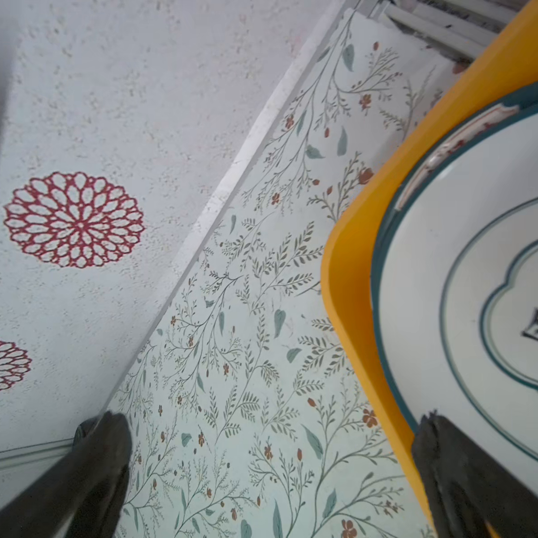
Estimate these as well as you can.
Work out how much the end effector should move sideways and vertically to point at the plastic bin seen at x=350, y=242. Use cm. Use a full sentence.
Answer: The horizontal and vertical correction to target the plastic bin seen at x=350, y=242 is 5.3 centimeters right and 0.3 centimeters up.
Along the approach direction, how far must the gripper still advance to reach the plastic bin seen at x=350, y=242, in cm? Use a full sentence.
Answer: The gripper's remaining advance to be level with the plastic bin seen at x=350, y=242 is 13.5 centimeters.
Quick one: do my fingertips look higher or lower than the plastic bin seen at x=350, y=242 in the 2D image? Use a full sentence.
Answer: The fingertips are lower in the 2D image.
